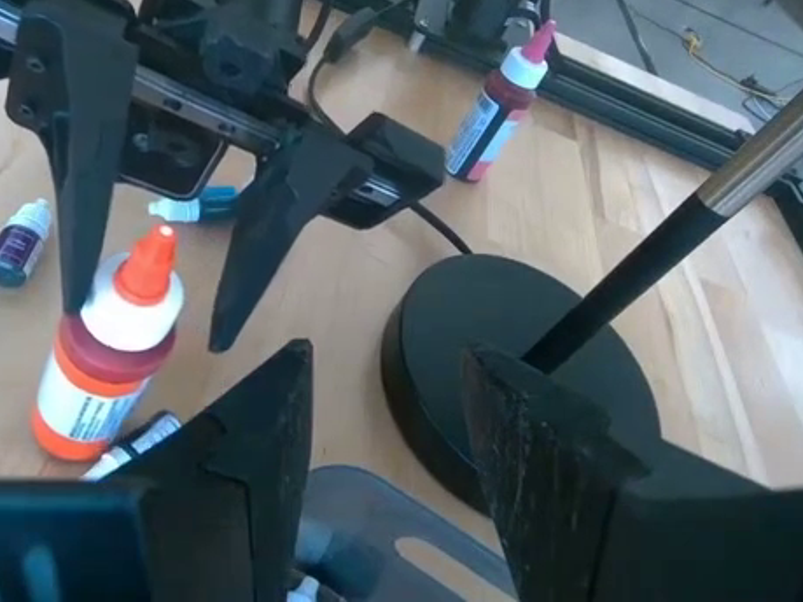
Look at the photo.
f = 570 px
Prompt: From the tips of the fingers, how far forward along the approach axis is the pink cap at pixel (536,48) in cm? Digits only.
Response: 29.0

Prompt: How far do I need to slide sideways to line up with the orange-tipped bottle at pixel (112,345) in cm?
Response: 7.4 left

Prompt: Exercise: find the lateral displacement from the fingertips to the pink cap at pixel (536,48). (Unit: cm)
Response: 11.7 right

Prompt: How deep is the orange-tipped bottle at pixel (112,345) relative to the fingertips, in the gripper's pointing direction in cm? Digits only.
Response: 5.2

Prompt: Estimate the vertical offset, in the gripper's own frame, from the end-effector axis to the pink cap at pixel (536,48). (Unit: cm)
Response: 6.9 up

